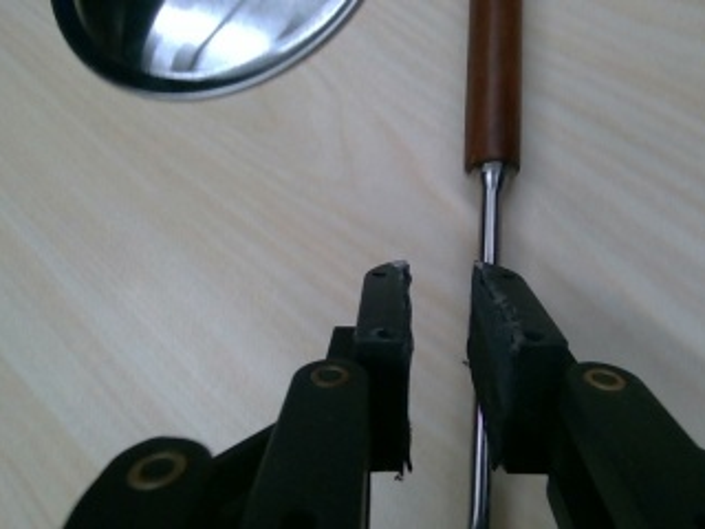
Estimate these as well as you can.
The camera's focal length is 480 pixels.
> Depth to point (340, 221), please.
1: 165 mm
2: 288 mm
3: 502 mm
1
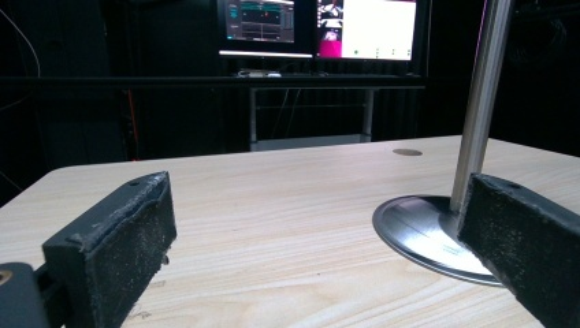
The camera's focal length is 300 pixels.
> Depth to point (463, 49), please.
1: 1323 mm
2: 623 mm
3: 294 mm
1
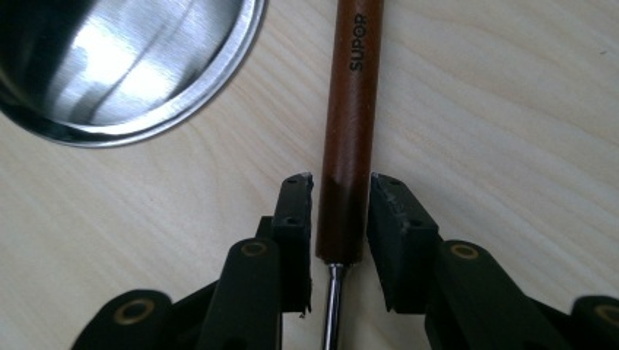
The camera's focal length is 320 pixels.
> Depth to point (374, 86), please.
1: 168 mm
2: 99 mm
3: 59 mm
2
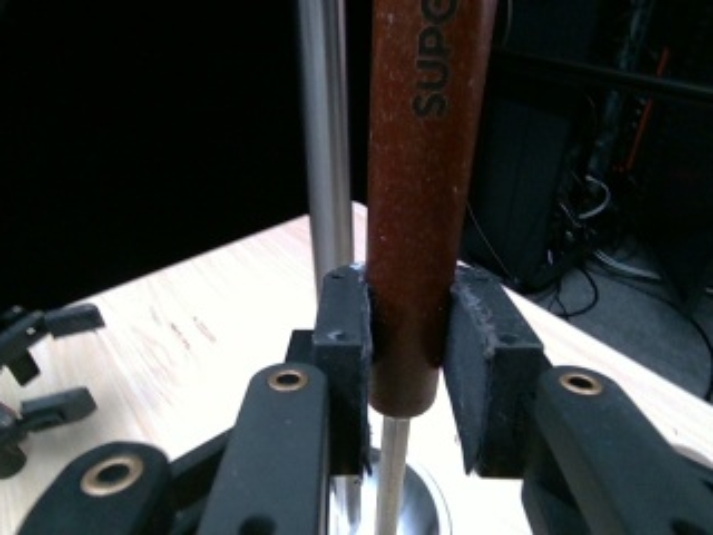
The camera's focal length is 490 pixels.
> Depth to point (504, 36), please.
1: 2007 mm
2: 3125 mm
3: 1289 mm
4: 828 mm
3
